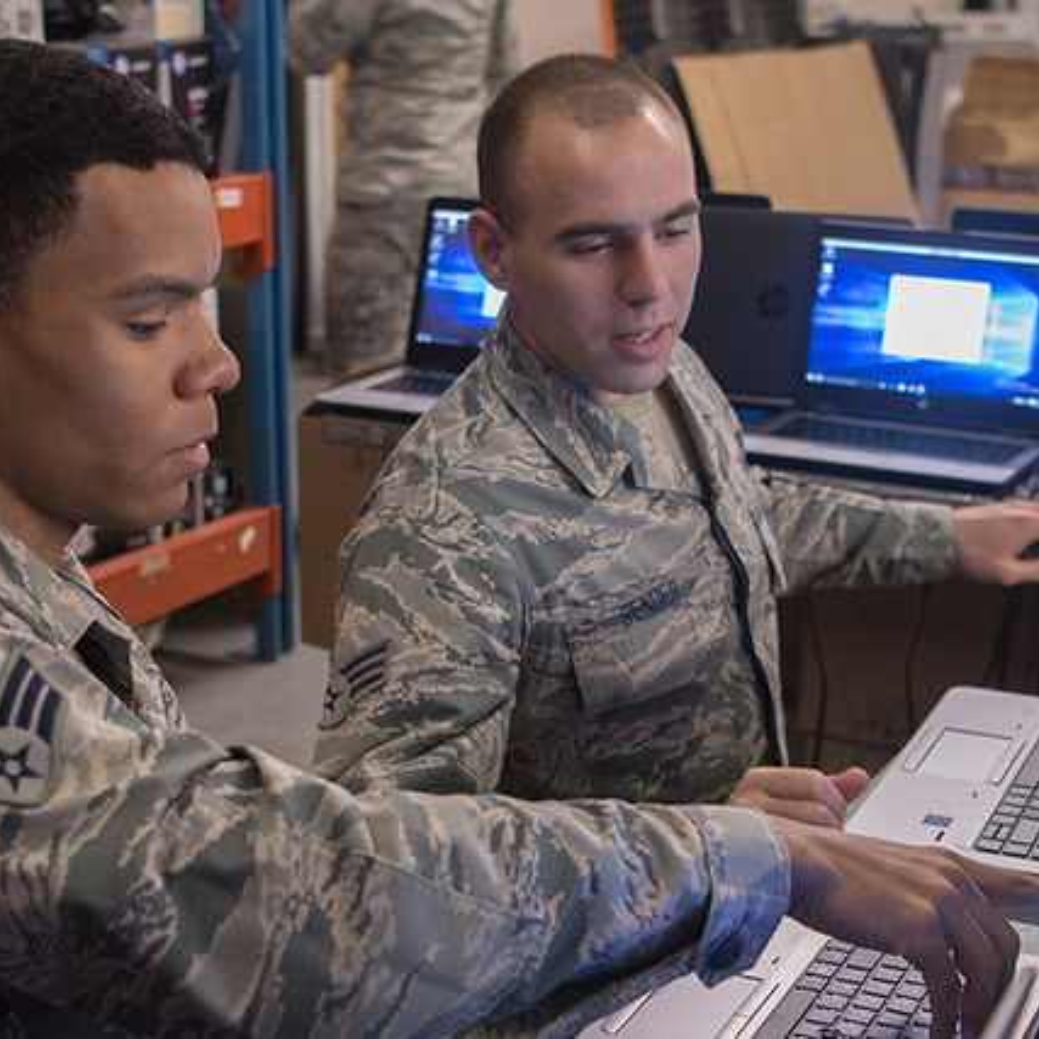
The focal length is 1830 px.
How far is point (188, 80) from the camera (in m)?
3.66
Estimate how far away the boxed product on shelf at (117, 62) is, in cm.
348.8
